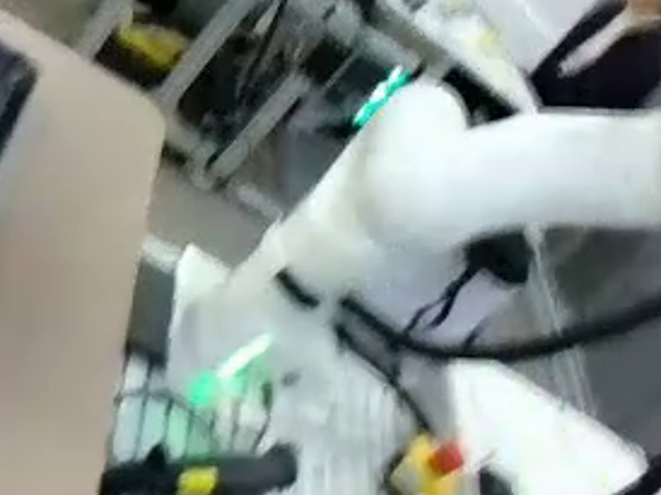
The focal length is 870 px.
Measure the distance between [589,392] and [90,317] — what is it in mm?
3343

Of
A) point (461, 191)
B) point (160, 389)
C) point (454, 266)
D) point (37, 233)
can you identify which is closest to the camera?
point (37, 233)

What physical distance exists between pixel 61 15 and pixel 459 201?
2.26 meters

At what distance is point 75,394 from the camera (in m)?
0.67

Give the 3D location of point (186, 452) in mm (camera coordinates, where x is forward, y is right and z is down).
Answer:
(911, -152, 220)

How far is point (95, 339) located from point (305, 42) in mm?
1761

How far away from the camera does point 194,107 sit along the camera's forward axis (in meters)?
2.56

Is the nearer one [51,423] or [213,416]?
[51,423]

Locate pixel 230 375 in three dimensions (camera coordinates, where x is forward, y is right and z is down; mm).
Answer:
(984, -113, 146)

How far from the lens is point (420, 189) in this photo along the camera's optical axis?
84.4 cm

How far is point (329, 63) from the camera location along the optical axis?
2363 mm

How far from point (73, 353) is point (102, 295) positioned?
8.1 cm

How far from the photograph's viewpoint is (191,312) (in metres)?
1.03

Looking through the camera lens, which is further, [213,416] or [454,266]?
[454,266]

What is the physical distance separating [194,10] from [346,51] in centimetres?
70.8

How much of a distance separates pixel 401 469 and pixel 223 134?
1.63m

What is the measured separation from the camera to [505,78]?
2.41 metres

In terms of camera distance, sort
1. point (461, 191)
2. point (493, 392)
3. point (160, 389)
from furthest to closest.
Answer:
point (493, 392) → point (160, 389) → point (461, 191)

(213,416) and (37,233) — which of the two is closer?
(37,233)

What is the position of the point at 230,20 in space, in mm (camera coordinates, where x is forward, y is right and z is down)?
(2328, -265, -621)

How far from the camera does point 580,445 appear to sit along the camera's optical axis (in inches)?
53.99

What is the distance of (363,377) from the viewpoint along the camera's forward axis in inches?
47.76

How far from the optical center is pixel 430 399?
4.105 ft
